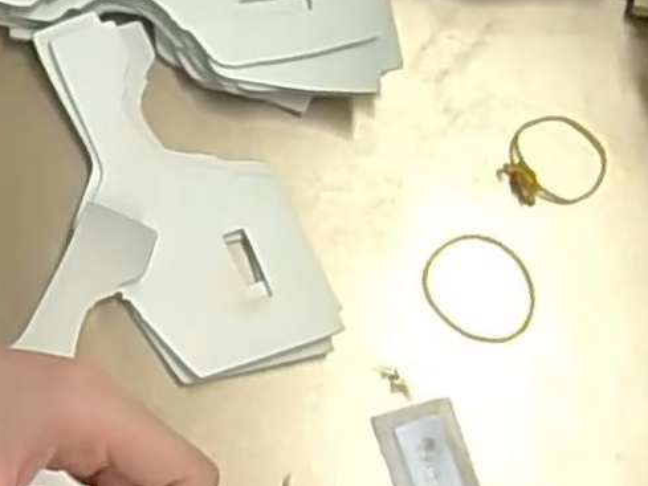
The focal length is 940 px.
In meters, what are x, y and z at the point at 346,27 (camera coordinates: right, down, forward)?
(0.008, -0.102, 0.451)

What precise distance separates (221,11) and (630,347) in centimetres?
24.0

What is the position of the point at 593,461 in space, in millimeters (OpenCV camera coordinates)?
(111, 93, 425)

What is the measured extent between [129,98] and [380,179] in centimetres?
12.5

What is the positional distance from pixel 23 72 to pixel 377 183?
178 mm

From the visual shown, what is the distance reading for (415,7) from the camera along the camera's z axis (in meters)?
0.482

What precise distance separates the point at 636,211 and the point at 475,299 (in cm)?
9.2

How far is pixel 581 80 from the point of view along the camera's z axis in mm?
484

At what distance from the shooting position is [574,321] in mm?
444

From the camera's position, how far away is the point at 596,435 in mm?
429

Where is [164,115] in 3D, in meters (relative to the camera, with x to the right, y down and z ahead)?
(-0.077, -0.061, 0.443)

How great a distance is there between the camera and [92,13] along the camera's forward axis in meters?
0.445

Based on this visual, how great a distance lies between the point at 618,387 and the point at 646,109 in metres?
0.139

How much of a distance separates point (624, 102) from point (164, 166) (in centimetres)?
22.4

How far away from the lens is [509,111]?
0.473 metres

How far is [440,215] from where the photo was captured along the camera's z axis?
45.0 cm

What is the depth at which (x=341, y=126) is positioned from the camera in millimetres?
460

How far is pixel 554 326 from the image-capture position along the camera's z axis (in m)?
0.442
